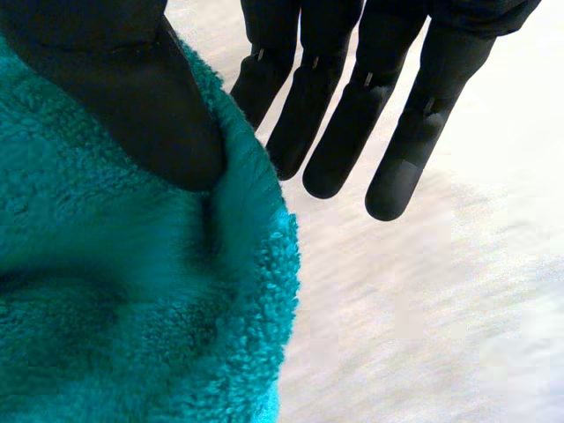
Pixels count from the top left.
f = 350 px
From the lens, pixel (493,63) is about 45.4 centimeters away.
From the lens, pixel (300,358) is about 42.2 centimeters away.
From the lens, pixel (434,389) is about 40.6 centimeters away.
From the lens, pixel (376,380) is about 41.3 centimeters away.
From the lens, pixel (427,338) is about 41.4 centimeters away.
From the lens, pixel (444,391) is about 40.5 centimeters away.
